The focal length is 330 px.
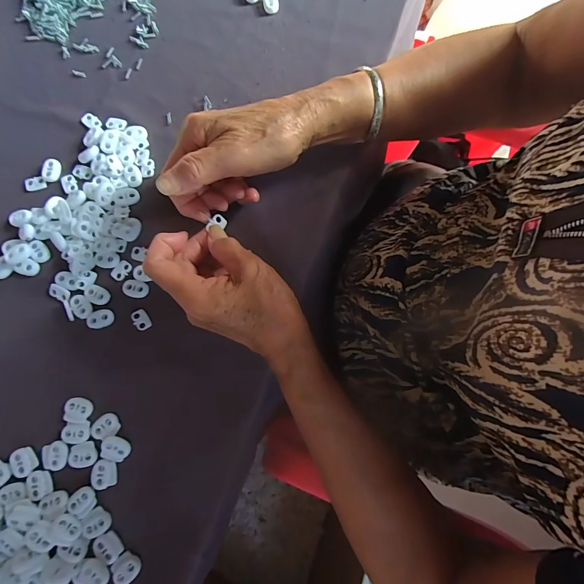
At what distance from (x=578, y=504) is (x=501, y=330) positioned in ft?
0.28

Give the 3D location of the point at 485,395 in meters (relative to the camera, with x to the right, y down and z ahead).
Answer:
(0.113, 0.061, 0.196)

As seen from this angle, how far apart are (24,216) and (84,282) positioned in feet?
0.28

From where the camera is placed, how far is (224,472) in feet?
0.95

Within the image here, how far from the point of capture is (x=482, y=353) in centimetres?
19.7

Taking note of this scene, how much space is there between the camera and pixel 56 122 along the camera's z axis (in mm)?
333

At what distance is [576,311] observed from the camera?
0.507ft

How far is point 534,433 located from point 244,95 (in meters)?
0.36

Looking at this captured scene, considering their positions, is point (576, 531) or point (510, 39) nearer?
point (576, 531)

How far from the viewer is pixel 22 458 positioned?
0.900 feet

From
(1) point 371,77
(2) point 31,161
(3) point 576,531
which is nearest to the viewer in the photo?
(3) point 576,531

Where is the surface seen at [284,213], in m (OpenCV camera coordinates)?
(-0.008, -0.074, 0.316)

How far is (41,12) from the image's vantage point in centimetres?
34.7

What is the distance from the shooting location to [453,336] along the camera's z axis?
23.1 cm

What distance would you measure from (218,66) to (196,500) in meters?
0.42

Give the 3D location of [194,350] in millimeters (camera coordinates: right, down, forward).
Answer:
(-87, 53, 299)

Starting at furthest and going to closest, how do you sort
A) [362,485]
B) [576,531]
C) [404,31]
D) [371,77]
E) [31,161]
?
[404,31], [31,161], [371,77], [362,485], [576,531]

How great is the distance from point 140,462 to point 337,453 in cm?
16.6

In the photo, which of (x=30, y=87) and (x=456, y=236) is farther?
(x=30, y=87)

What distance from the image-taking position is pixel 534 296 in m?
0.18

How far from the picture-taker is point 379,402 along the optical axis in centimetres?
31.9

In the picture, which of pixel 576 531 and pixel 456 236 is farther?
pixel 456 236

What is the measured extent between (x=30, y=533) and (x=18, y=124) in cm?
36.7
